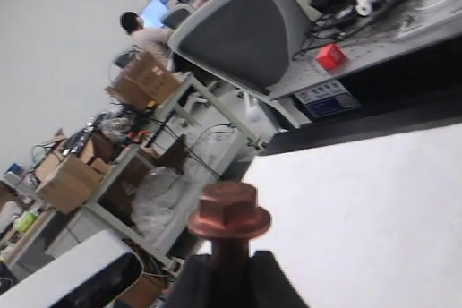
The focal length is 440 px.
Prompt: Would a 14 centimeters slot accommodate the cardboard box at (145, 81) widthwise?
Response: no

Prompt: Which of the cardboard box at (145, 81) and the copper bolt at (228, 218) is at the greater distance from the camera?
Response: The farther one is the cardboard box.

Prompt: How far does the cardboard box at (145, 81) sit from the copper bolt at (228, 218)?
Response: That's roughly 2.902 meters.

